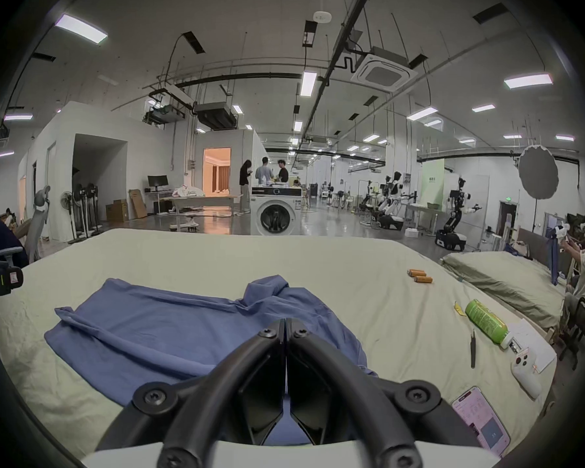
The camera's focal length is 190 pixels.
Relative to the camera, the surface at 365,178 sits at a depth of seven hundred fifty-six centimetres.
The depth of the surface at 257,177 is five hundred sixteen centimetres.
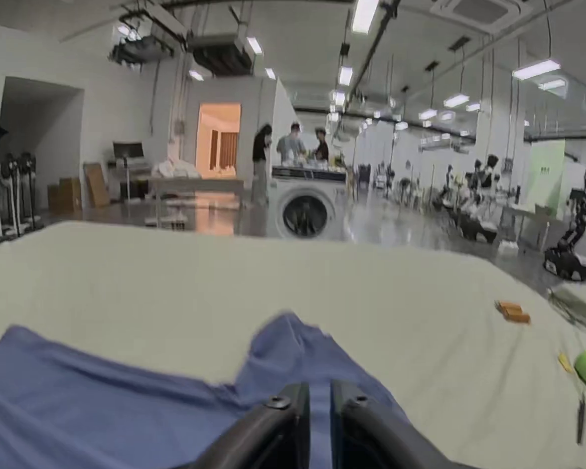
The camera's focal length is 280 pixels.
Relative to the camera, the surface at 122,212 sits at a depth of four hundred sixty centimetres.
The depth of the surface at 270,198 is two hundred twenty-one centimetres.
